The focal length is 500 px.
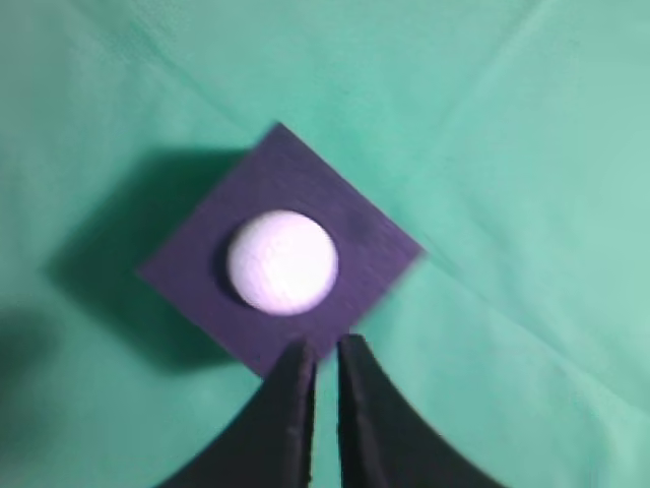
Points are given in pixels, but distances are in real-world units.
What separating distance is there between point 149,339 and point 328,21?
201mm

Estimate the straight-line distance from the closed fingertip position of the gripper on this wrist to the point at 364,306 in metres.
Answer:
0.074

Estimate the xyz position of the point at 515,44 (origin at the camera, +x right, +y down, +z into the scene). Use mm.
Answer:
(104, -100, 278)

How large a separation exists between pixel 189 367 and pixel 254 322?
0.347 ft

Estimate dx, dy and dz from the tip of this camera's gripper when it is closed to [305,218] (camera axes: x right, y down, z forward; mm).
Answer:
(-7, -28, 65)

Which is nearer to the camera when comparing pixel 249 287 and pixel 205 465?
pixel 205 465

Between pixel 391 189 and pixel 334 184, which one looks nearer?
pixel 334 184

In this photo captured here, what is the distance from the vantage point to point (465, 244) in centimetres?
27.9

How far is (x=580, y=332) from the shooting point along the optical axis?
0.921 feet

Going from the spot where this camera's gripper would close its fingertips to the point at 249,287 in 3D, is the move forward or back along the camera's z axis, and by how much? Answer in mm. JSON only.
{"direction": "forward", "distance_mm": 60}

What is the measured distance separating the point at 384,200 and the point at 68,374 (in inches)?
7.83

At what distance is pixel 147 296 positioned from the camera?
276 millimetres

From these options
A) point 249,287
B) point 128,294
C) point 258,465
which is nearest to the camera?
point 258,465

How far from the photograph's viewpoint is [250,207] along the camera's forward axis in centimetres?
19.0

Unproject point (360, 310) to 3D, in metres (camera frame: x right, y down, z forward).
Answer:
(0.013, 0.033, 0.193)

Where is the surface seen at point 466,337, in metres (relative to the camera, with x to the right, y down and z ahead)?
(0.078, 0.062, 0.280)

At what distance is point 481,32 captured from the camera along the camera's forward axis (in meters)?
0.278

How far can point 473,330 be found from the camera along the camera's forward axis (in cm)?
28.0

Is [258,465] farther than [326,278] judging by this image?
No

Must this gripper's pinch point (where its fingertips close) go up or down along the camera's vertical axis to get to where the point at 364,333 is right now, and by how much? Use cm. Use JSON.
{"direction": "down", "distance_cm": 3.5}

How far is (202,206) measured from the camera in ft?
0.626

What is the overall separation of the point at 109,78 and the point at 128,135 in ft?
0.107

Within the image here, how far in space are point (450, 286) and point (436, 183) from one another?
5.8cm

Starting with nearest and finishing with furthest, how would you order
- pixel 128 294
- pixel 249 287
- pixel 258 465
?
pixel 258 465
pixel 249 287
pixel 128 294

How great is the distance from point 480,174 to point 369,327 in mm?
106

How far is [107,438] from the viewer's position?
27.7 centimetres

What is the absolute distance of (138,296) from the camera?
27.6 cm
